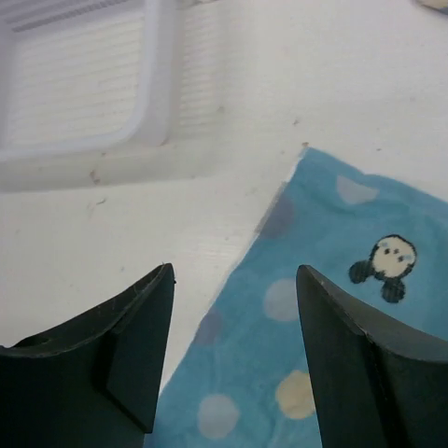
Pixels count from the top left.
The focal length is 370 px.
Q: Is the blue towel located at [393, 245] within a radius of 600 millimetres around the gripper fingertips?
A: yes
